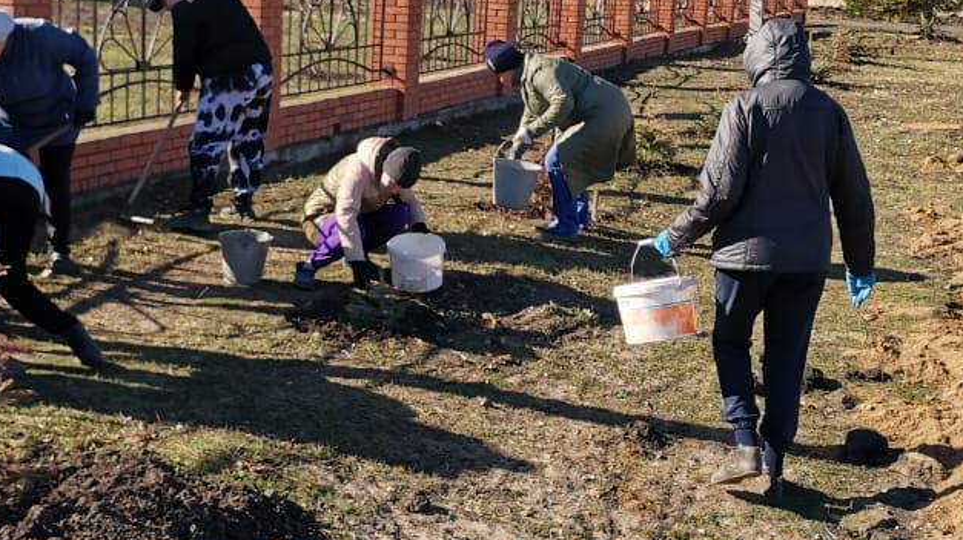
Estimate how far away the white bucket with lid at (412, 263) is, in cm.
708.2
